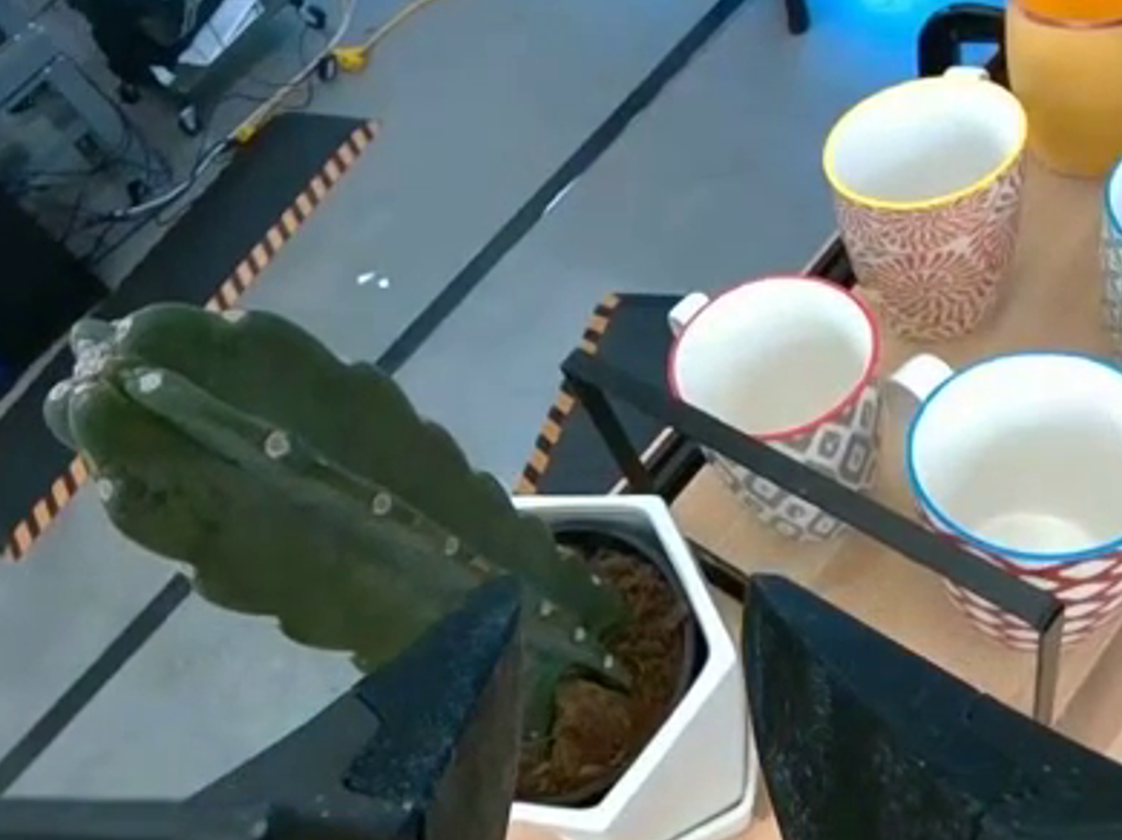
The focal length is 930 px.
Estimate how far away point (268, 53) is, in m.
3.28
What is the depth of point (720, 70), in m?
2.29
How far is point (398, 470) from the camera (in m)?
0.24
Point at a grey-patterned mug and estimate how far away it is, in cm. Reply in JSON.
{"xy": [775, 352], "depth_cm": 40.5}
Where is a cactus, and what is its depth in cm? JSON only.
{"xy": [277, 470], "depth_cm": 20.6}
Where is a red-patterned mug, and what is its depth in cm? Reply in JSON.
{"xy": [1042, 438], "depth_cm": 34.4}
